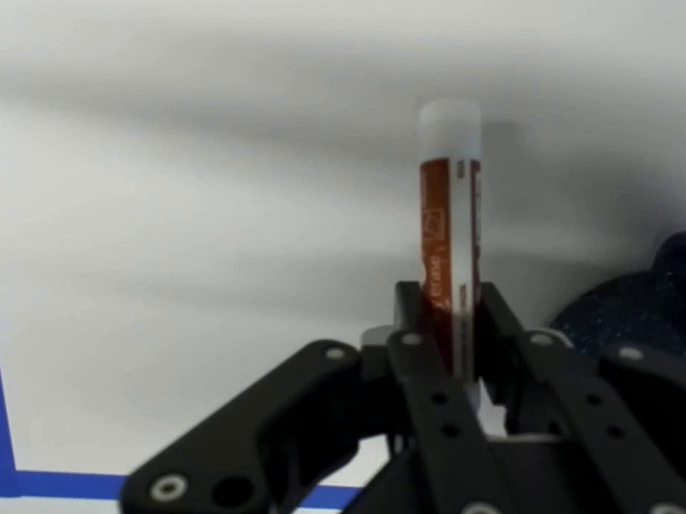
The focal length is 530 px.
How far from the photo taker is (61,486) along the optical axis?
0.982 feet

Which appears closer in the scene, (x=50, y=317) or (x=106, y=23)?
(x=106, y=23)

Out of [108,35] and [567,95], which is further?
[567,95]

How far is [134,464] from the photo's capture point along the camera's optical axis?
296 mm

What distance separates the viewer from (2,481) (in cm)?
29.2

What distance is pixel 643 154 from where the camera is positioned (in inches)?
8.68

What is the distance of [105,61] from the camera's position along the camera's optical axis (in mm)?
183

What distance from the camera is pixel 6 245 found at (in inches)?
8.49

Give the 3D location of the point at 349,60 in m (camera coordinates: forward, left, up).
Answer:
(0.190, -0.002, 0.070)

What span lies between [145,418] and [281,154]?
164mm

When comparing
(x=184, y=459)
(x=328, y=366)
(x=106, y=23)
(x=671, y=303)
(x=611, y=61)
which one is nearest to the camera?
(x=184, y=459)

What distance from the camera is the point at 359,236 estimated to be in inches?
9.02

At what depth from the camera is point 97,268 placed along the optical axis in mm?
226

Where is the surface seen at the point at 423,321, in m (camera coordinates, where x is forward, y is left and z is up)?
(0.141, -0.021, -0.017)

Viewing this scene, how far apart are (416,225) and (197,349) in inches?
4.72

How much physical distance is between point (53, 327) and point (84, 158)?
0.085 meters

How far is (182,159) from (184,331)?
0.086 metres

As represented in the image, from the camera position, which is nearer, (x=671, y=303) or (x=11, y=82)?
(x=11, y=82)

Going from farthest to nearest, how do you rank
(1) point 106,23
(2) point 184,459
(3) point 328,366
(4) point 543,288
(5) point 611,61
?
(4) point 543,288 > (5) point 611,61 > (1) point 106,23 > (3) point 328,366 > (2) point 184,459

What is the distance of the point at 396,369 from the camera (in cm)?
11.6

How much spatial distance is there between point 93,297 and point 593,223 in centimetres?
22.3

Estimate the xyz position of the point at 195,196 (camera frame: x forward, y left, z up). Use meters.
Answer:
(0.212, 0.059, 0.024)

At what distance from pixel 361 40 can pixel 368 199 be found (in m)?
0.062
